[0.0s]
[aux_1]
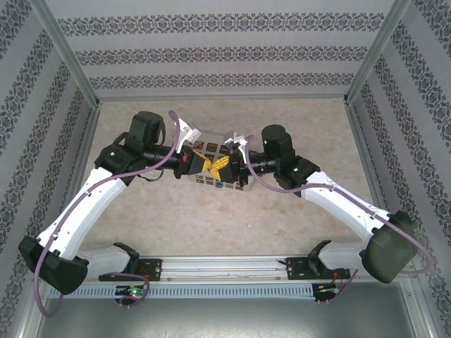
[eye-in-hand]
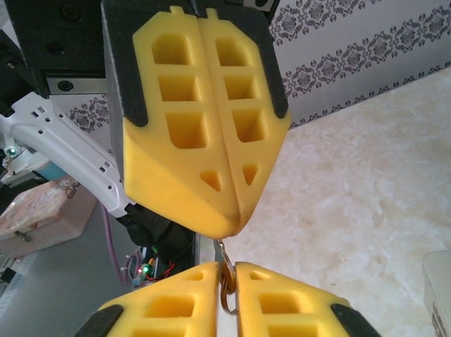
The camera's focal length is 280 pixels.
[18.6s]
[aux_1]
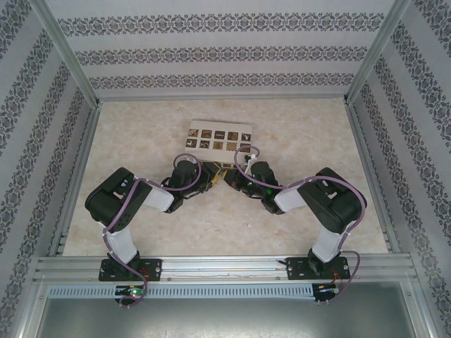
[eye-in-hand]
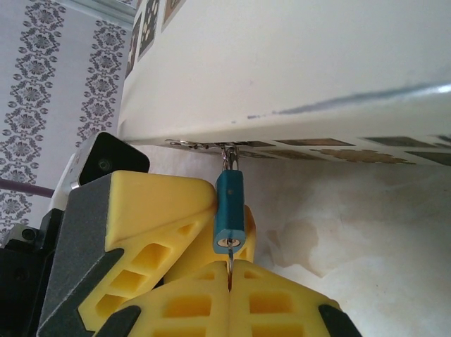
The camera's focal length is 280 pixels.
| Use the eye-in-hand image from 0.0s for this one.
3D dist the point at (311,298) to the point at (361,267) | 35 centimeters |
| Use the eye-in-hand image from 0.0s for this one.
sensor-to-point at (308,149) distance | 57 centimeters |
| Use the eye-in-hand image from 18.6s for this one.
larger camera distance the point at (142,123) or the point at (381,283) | the point at (142,123) |
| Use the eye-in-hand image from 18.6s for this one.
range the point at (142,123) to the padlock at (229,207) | 7 centimeters |
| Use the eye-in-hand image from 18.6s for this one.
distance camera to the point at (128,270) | 9 centimeters |
